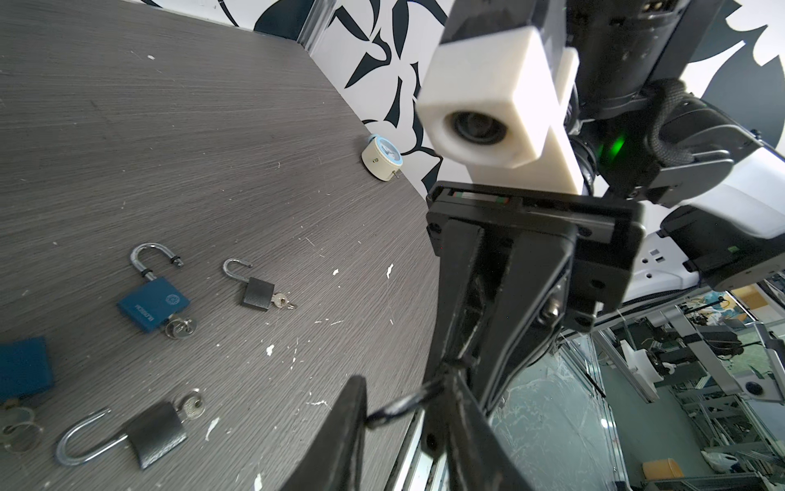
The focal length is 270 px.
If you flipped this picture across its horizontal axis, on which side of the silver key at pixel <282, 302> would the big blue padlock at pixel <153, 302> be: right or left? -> left
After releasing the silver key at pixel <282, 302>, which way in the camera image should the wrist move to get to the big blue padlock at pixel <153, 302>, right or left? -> left
